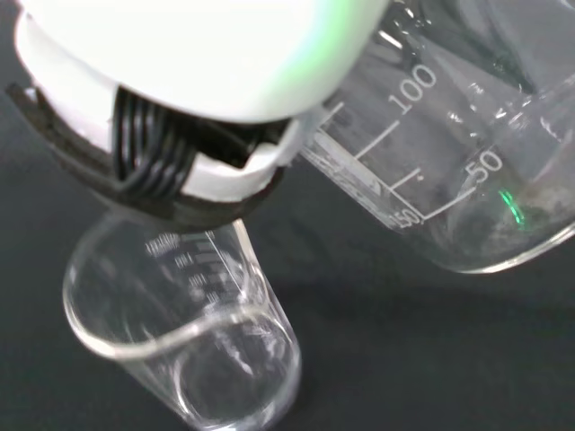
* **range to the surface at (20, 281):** 0.348 m
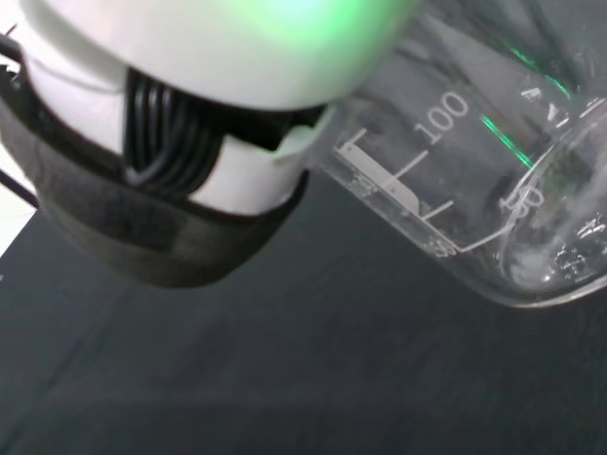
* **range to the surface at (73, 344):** 0.395 m
